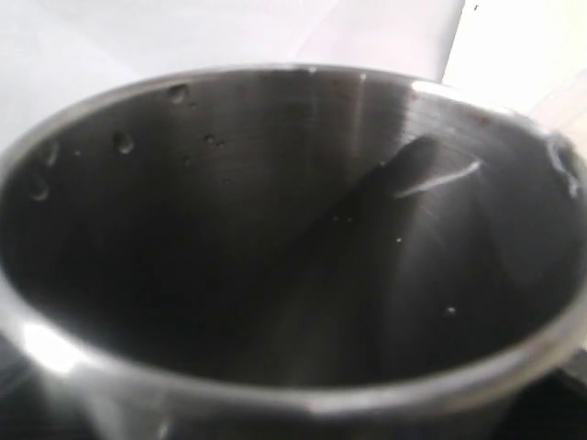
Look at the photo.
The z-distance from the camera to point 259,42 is 0.405 m.
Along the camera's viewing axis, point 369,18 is 0.473 m out.
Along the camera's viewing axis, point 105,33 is 0.351 m out.
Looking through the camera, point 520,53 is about 0.417 m away.
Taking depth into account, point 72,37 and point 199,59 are 0.095 m apart.
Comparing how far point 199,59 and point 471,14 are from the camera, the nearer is point 199,59.
